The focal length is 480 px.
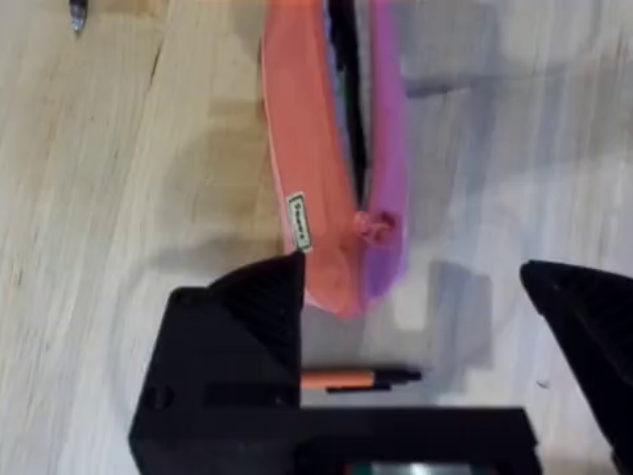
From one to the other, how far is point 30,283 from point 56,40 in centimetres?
17.6

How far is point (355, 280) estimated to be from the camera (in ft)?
0.882

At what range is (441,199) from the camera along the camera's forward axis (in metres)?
0.348

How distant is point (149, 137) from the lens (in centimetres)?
34.1

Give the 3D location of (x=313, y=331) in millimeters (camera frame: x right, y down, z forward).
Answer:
(-2, 65, 331)

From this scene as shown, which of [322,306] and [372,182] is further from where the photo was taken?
[322,306]

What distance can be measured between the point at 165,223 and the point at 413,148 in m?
0.185

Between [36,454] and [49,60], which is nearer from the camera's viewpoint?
[36,454]

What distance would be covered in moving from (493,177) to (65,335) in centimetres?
32.0

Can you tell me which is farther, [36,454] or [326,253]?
[36,454]

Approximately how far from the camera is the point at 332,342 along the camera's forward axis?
0.331m

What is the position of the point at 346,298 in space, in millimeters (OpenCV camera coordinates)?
(17, 36, 284)

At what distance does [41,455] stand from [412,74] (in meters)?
0.368

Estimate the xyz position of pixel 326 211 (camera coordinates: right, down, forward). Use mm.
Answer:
(5, -14, 257)

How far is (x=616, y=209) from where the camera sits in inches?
13.96

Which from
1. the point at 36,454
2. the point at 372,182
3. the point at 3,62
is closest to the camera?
the point at 372,182

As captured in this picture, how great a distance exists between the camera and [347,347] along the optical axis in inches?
13.02

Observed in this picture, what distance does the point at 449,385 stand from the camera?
0.331 m

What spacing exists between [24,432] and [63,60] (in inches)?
10.20

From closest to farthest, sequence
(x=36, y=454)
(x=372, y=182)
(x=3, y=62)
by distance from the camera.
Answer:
1. (x=372, y=182)
2. (x=36, y=454)
3. (x=3, y=62)

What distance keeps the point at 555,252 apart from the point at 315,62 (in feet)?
0.733

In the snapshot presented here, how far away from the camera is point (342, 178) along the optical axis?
0.807ft

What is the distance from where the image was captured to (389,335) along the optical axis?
0.333 meters
